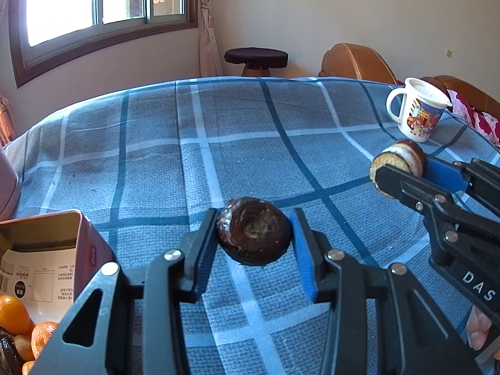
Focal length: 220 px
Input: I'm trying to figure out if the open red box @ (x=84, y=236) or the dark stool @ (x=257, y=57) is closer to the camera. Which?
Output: the open red box
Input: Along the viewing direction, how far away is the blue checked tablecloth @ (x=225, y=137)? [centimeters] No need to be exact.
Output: approx. 26 centimeters
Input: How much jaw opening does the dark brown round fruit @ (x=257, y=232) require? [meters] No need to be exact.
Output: approx. 0.04 meters
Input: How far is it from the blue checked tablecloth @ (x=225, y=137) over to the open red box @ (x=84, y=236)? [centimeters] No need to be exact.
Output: approx. 19 centimeters
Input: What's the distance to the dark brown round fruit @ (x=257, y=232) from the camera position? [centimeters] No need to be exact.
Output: approx. 10 centimeters
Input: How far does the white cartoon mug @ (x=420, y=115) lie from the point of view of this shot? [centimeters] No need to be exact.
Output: approx. 29 centimeters
